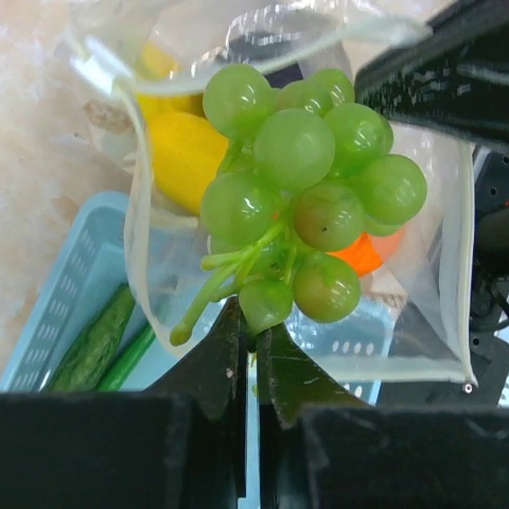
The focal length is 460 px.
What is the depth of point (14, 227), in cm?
32.6
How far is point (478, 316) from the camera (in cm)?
40.6
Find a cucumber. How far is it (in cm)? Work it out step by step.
Location: (86, 360)
Edge pixels: (80, 333), (114, 353)
Size in the image = sqrt((114 - 80)**2 + (353 - 333)**2) = 39 px
Physical size ~ 2.6 cm
Distance from the camera = focal length * physical size / size in the image = 460 * 2.6 / 39 = 30.7 cm
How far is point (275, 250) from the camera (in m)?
0.12
